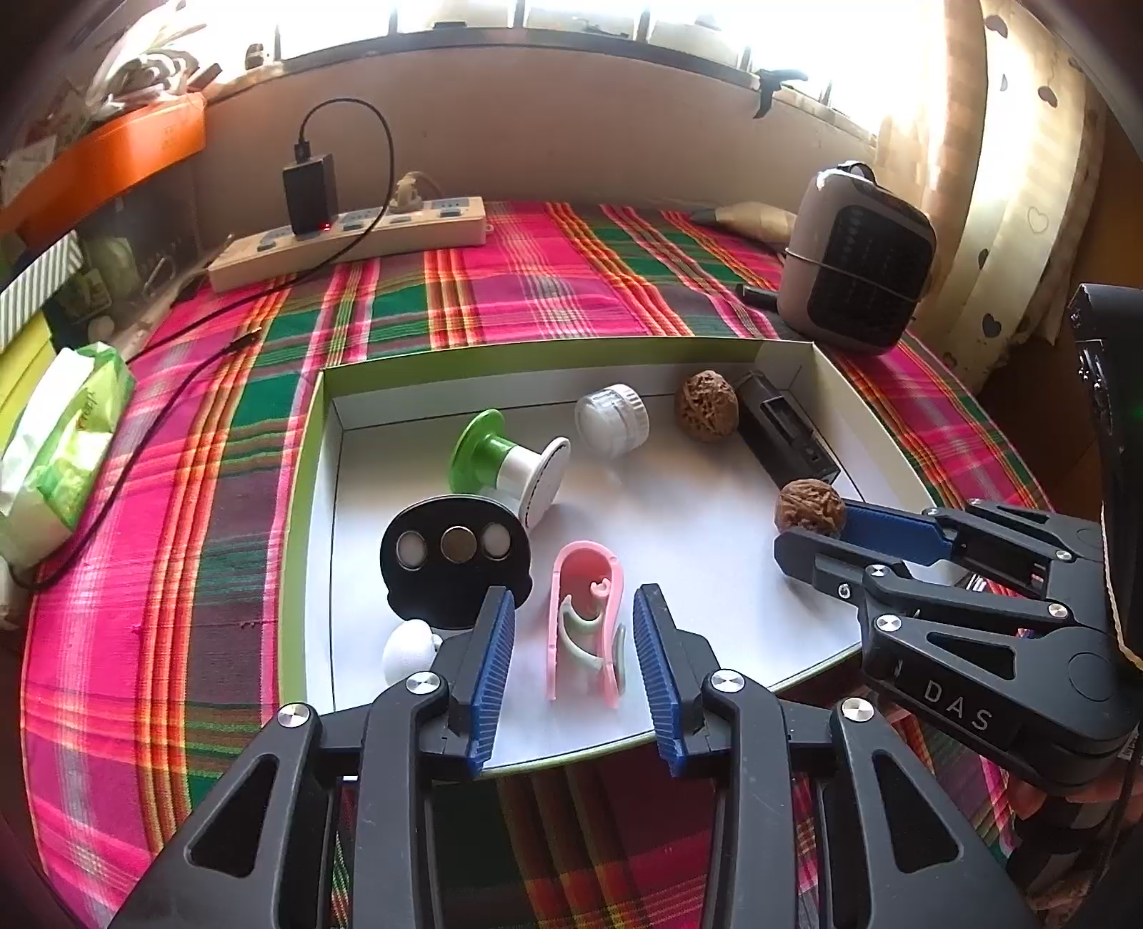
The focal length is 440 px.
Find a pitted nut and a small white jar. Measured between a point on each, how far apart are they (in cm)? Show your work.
Pitted nut: at (706, 405), depth ≈ 17.9 cm
Small white jar: at (611, 422), depth ≈ 16.4 cm
Difference across the image ≈ 4.4 cm
Depth difference = 17.9 − 16.4 = 1.5 cm
Total distance = √(difference across the image² + depth difference²) = √(4.4² + 1.5²) = 4.6 cm
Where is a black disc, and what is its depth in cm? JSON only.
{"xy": [453, 564], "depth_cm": 12.3}
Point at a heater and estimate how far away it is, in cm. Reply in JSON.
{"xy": [854, 275], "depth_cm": 22.9}
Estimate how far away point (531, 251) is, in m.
0.317
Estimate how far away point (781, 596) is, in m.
0.150
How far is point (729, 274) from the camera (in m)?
0.343
